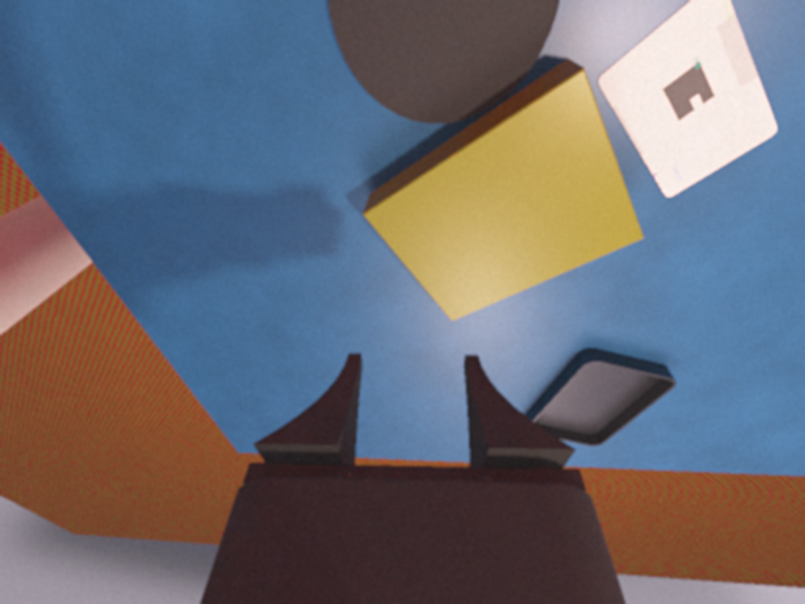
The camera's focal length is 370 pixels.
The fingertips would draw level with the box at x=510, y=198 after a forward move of 10.0 centimetres.
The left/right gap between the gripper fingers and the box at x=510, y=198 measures 5.2 centimetres to the right.
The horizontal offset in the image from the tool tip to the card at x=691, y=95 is 13.7 centimetres to the right.
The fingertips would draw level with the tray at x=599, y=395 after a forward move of 10.9 centimetres.
